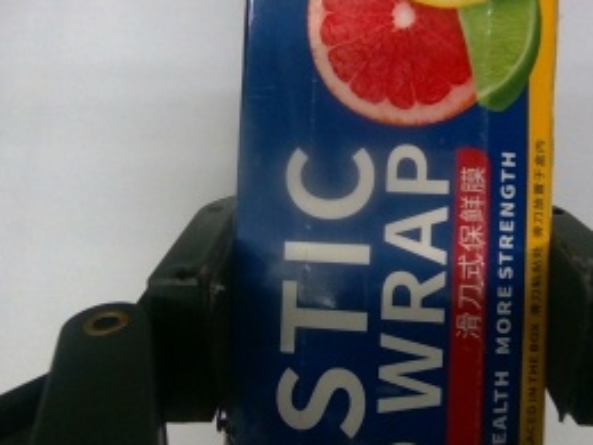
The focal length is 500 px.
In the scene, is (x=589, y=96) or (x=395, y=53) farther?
(x=589, y=96)

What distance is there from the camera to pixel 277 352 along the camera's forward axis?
7.3 centimetres

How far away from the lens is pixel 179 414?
0.072m

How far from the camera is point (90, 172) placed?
274 millimetres

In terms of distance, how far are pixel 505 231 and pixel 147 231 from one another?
0.222m

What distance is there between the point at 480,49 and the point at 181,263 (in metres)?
0.053

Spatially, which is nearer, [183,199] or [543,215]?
[543,215]

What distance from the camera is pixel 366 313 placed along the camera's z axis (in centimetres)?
7.1

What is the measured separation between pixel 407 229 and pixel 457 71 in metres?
0.024

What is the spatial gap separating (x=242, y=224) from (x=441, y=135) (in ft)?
0.106

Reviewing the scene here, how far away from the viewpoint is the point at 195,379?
69 millimetres

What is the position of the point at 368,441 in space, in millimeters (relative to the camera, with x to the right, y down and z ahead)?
(10, 31, 70)

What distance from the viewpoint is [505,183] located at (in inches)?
2.75

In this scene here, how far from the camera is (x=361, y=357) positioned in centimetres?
7.1

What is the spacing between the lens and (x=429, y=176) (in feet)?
0.232

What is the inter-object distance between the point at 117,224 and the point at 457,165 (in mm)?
228

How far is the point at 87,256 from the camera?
26.4 cm

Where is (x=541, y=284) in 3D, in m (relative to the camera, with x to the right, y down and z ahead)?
(0.036, 0.009, 0.070)

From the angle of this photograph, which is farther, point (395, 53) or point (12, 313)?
point (12, 313)

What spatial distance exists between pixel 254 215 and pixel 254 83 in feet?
0.065

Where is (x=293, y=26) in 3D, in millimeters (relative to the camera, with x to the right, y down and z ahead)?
(0, -29, 74)
